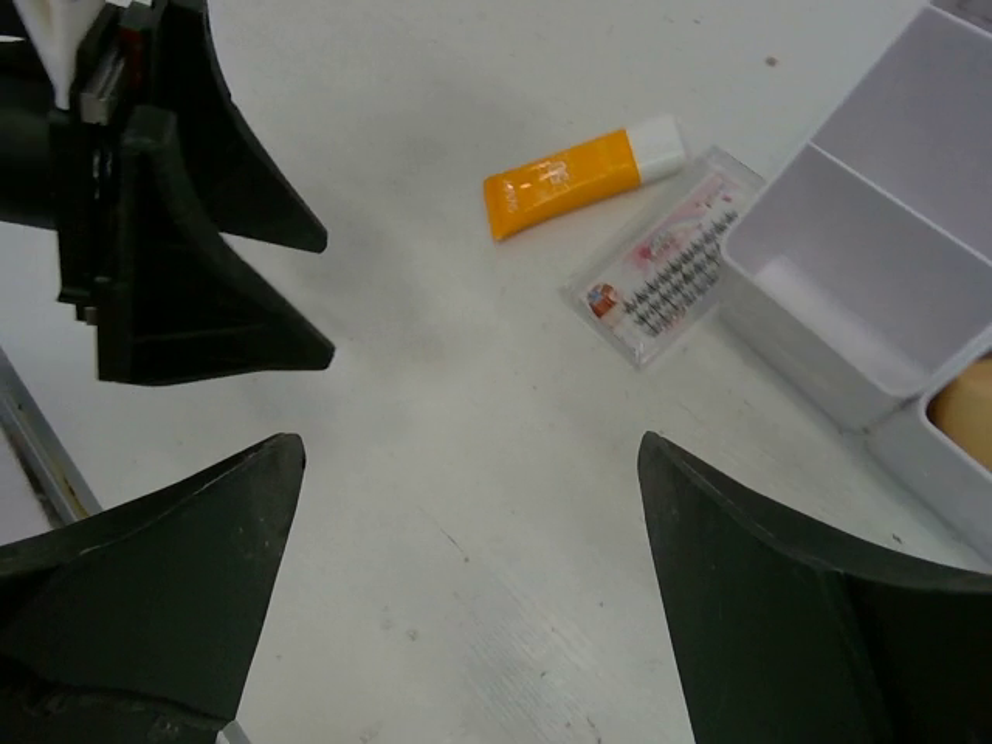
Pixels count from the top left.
From the camera's view, does the orange white-capped tube add to the count of things on the gripper's left side?
[A] yes
[B] no
=> B
Reading the camera's view from left to right, is the gripper reached before the orange white-capped tube?
[A] no
[B] yes
=> B
